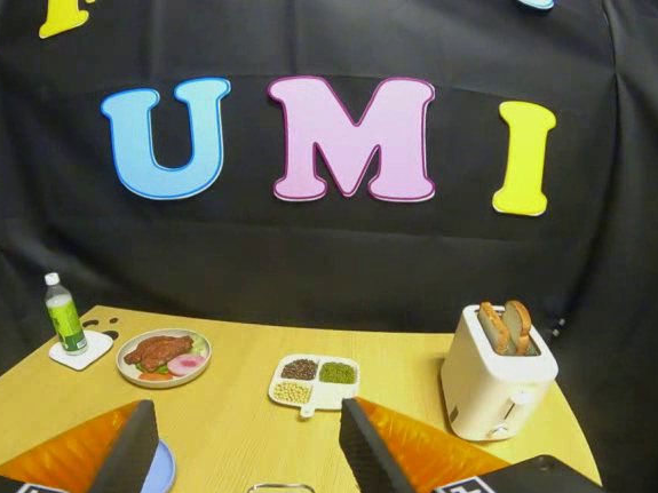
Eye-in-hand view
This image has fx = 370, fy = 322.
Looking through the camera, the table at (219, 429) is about 51.0cm away.
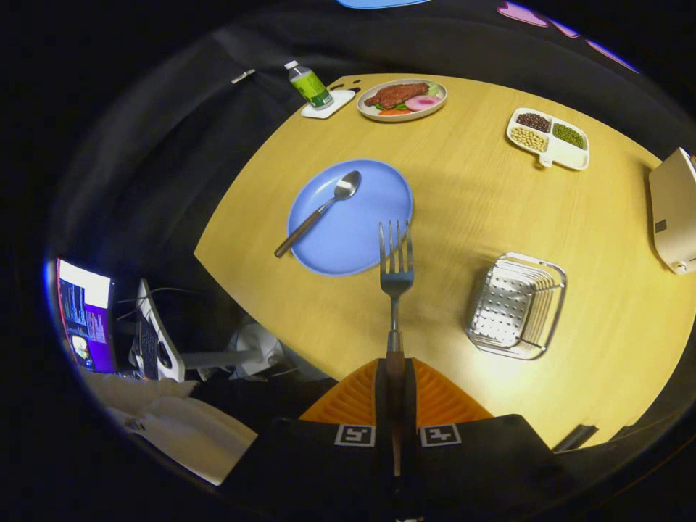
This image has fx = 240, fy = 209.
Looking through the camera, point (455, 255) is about 28.0cm away.
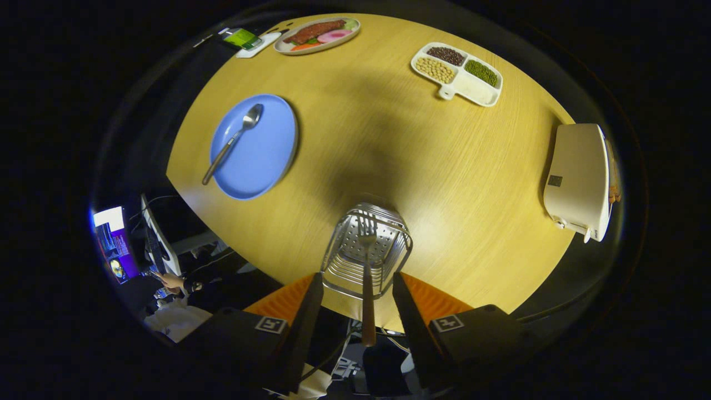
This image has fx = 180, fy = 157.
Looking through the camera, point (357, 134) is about 24.1cm away.
